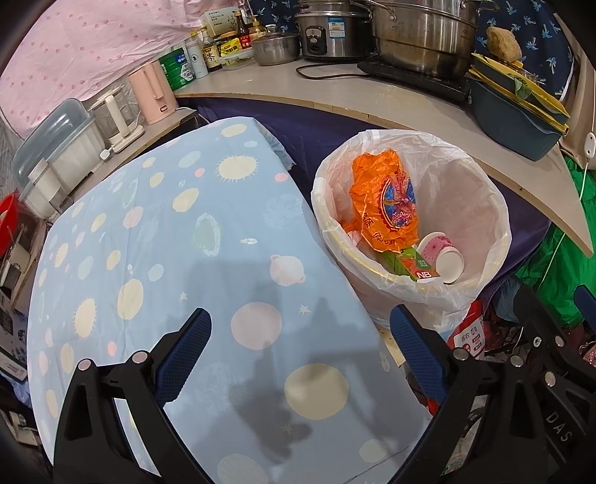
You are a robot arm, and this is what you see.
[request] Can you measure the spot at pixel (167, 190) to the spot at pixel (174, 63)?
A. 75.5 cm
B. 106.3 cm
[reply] A
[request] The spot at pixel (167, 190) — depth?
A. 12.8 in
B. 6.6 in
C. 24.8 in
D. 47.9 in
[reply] A
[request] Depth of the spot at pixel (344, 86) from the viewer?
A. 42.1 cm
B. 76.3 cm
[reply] A
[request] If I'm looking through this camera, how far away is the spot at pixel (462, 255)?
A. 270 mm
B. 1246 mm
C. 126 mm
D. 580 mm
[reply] A
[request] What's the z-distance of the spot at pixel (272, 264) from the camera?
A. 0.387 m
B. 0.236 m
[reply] B
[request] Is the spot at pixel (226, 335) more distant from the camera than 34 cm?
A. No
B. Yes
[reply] A
